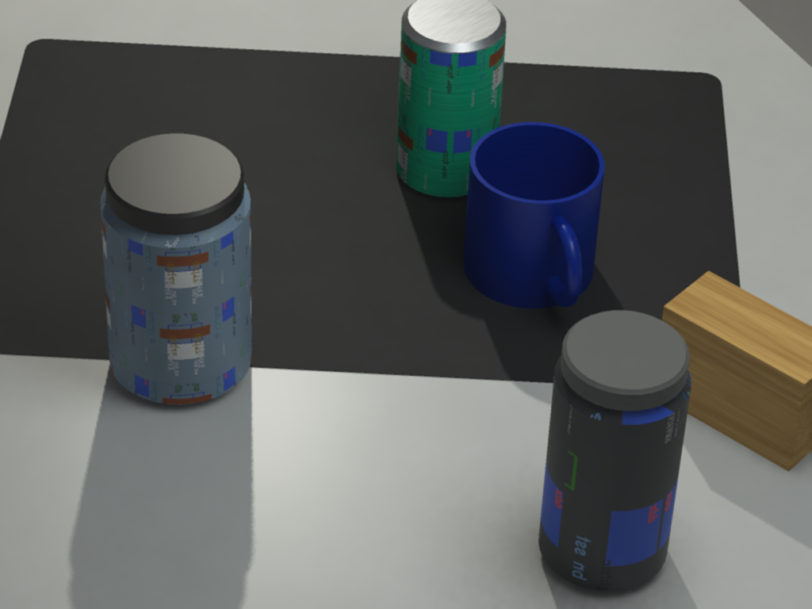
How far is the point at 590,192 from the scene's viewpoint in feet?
4.990

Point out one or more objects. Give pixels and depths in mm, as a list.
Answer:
- mug [533, 233]: 1523 mm
- jar [614, 450]: 1307 mm

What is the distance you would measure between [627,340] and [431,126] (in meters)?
0.332

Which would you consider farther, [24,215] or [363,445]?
[24,215]

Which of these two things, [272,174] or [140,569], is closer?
[140,569]

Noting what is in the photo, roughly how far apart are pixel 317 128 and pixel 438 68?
150mm

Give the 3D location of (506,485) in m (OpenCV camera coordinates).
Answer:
(0.057, 0.103, 1.443)

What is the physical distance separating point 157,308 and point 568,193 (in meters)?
0.301

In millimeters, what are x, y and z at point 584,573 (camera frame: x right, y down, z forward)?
(97, 146, 1370)

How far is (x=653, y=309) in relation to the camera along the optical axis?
5.134 ft

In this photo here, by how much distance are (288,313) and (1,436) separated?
198 mm

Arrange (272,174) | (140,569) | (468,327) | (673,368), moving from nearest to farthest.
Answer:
(673,368) < (140,569) < (468,327) < (272,174)

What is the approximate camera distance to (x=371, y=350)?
5.012 ft

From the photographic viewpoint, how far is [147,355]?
1456 millimetres

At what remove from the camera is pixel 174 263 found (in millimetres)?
1407

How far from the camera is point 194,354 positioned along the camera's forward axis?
1.453 meters

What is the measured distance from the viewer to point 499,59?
1.587 m

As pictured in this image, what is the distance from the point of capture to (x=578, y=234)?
1.535 m
